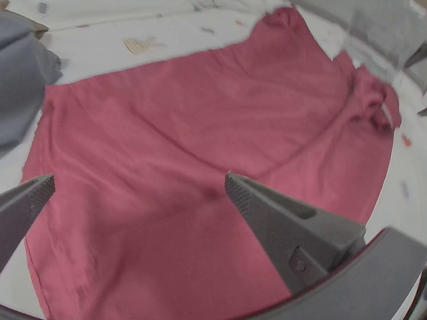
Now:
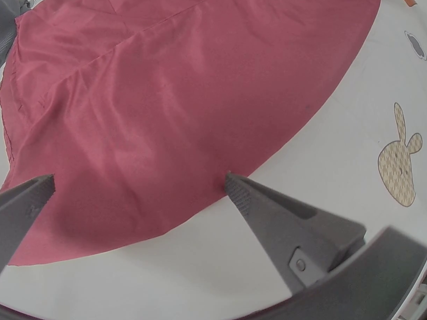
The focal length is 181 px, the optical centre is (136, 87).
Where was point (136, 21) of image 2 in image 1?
[211, 172]
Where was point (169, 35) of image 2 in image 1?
hidden
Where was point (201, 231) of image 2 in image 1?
out of view
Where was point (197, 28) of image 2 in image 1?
hidden
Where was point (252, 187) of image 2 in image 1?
on the gripper
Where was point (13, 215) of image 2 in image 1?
on the gripper
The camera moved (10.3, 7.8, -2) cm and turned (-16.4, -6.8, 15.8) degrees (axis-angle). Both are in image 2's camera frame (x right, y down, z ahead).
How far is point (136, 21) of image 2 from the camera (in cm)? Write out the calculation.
Same point in image 1: (211, 172)
Lens distortion: too large to triangulate
Depth by eye: about 17.7 cm
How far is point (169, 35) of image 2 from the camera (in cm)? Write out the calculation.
Same point in image 1: hidden, so can't triangulate
Depth by eye: about 15.3 cm
